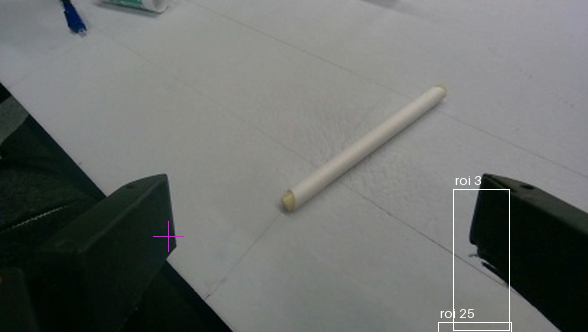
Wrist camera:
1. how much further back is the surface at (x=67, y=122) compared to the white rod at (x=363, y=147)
approx. 5.6 centimeters
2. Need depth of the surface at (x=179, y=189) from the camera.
approx. 21.3 centimeters
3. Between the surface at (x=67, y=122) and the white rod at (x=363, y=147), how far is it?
approx. 25.3 centimeters
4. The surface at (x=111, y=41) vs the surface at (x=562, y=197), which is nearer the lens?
the surface at (x=562, y=197)
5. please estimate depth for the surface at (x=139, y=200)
approx. 7.2 centimeters
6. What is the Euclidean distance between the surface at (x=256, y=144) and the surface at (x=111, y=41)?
approx. 22.1 centimeters
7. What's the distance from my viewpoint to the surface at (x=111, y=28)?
approx. 33.1 centimeters
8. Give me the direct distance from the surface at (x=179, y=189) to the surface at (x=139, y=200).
approx. 14.9 centimeters
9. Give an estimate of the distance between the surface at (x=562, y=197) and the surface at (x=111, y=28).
approx. 42.9 centimeters
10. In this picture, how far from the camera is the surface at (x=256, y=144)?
approx. 22.6 centimeters
